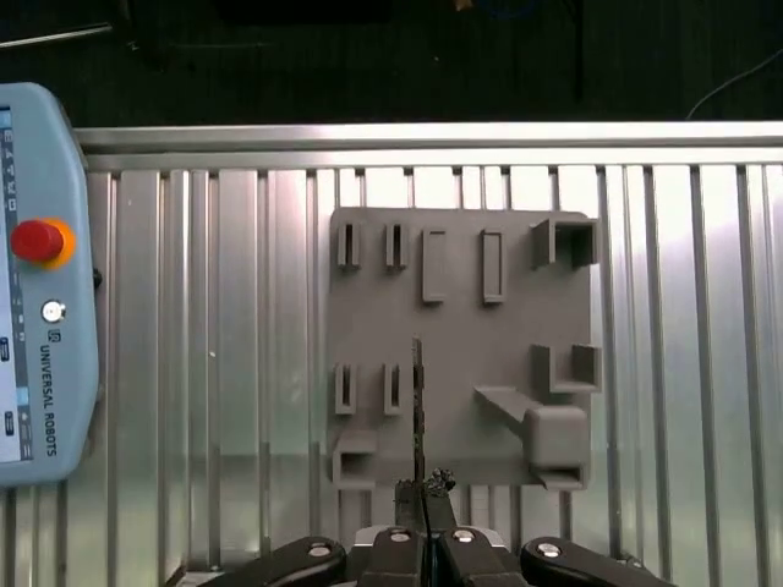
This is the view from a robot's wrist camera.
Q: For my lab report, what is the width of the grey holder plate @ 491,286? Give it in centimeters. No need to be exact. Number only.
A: 20
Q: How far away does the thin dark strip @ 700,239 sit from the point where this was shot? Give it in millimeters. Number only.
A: 397
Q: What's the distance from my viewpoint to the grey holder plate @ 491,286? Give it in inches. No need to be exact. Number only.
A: 15
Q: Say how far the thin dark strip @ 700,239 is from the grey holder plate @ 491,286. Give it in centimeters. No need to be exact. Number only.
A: 19
